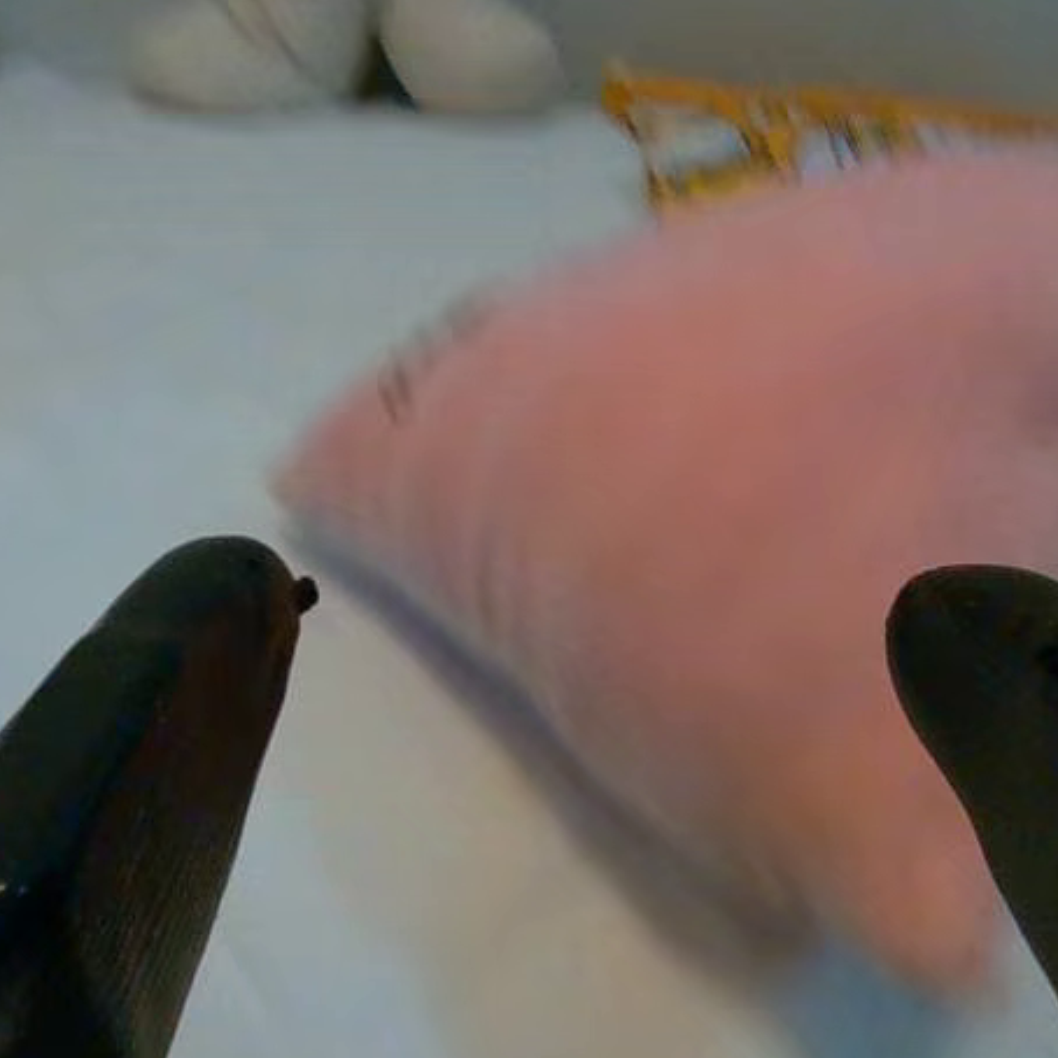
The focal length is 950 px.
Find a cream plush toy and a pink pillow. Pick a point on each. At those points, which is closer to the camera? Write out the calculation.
Cream plush toy: pixel (264, 36), depth ≈ 96.8 cm
Pink pillow: pixel (662, 478), depth ≈ 22.0 cm
Comparison: 22.0 < 96.8
Closer to the camera: pink pillow
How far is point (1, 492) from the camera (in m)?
0.385
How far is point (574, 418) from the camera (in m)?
0.244
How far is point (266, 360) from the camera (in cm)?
50.3
